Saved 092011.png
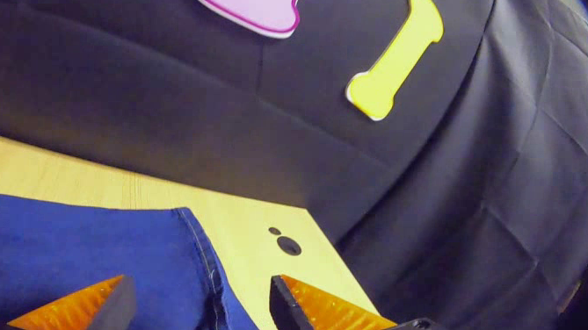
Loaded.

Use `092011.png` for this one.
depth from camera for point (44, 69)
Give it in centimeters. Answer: Somewhere near 20.4 cm.
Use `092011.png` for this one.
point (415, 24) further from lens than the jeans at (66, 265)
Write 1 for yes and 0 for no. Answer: 1
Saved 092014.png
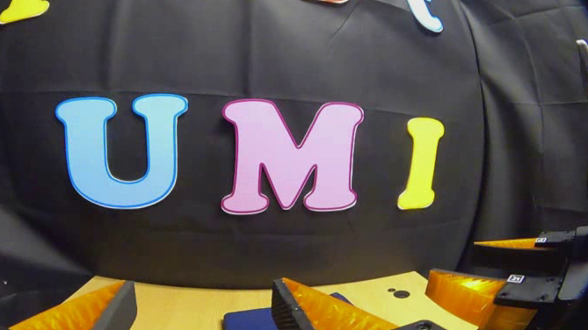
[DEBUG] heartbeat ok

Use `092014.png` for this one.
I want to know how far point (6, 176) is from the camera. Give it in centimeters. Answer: 50.7 cm from the camera.
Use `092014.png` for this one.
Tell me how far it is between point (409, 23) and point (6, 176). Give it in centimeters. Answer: 133.3 cm
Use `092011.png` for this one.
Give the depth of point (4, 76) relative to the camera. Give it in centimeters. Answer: About 17.9 cm.
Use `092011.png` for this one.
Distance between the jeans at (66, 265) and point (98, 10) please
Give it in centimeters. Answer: My estimate is 31.2 cm.
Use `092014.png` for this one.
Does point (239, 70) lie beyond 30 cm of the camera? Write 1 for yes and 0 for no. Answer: 1
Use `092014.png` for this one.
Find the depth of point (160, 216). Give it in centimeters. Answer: Around 63.7 cm.
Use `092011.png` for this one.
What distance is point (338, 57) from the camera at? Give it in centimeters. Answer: Maybe 34.5 cm.
